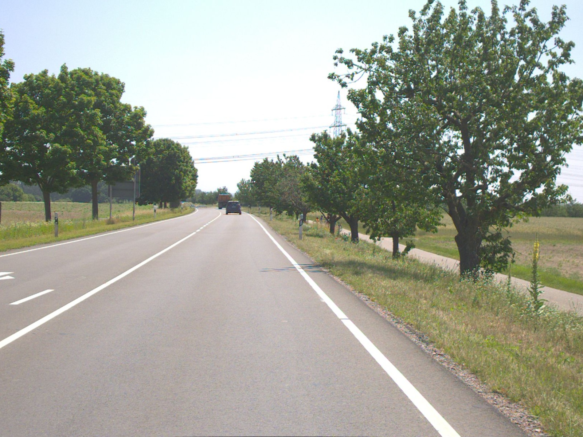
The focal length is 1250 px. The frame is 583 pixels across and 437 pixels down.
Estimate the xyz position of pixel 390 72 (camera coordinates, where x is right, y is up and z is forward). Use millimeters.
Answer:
(2494, 3652, 31410)

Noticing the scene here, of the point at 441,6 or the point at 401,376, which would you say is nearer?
the point at 401,376

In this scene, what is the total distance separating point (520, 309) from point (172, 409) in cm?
1055

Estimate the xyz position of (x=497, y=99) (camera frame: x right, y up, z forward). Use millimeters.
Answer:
(4559, 2621, 27706)

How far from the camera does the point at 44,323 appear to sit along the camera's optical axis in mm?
15188

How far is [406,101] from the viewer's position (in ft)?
104

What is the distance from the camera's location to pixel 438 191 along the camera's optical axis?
28104 mm

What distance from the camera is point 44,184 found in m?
68.6

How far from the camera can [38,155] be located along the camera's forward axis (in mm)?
65140

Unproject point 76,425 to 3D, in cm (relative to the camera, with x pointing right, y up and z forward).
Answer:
(-147, -141, 853)

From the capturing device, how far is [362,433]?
832 centimetres

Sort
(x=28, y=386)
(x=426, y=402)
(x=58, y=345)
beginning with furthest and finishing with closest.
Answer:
(x=58, y=345) → (x=28, y=386) → (x=426, y=402)

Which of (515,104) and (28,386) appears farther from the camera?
(515,104)

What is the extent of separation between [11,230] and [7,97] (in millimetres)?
9406

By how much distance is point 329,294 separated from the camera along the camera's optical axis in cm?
2013

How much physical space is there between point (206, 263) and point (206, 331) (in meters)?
15.2

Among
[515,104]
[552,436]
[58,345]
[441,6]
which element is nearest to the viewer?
[552,436]

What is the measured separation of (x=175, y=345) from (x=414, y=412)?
447 cm

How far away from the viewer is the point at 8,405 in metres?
9.29

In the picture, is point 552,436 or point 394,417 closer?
point 552,436

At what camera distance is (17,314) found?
16421mm

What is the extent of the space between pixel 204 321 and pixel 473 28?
47.1ft

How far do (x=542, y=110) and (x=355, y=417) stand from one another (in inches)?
757
